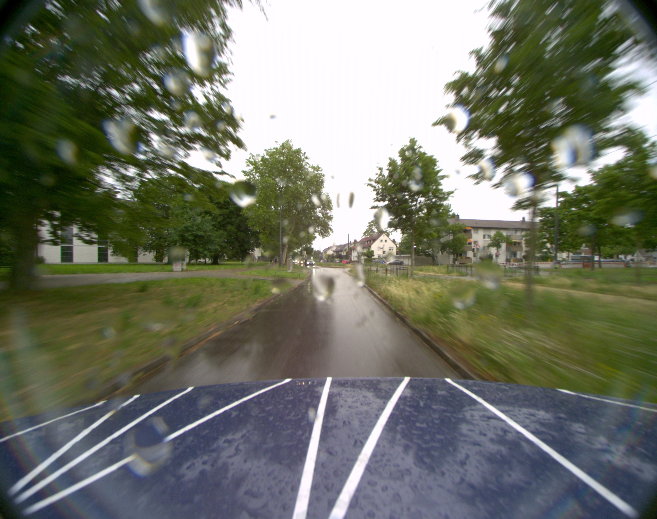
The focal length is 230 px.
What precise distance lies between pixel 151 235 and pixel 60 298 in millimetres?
3364

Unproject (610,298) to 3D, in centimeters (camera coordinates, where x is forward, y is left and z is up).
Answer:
(910, -1109, -145)

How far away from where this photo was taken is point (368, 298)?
31.7 feet

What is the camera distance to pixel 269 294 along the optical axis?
10.2 meters

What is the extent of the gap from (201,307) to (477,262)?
6007cm

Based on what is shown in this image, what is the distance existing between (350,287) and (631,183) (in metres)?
13.7

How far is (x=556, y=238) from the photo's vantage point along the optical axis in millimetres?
27539

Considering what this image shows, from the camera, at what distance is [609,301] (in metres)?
8.48

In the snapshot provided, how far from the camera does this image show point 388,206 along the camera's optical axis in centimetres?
1018

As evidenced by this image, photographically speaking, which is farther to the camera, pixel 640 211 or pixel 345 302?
pixel 640 211

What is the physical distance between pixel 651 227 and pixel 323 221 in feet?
116

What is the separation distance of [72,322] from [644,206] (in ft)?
64.5

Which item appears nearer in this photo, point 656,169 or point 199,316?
point 199,316

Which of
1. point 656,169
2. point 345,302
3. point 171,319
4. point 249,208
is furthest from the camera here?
point 249,208

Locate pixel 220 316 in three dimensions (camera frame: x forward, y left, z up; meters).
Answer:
(6.47, 3.07, -1.52)

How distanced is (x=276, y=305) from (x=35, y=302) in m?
6.47

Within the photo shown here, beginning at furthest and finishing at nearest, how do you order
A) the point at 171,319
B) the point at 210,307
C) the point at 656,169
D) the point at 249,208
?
the point at 249,208, the point at 656,169, the point at 210,307, the point at 171,319

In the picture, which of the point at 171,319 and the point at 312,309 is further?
the point at 312,309

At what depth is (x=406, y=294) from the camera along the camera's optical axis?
824 cm

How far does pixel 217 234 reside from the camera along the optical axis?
1184 inches

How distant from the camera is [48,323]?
4568mm

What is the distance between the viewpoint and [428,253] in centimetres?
4945

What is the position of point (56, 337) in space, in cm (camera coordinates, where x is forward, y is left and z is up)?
(406, 480, -132)
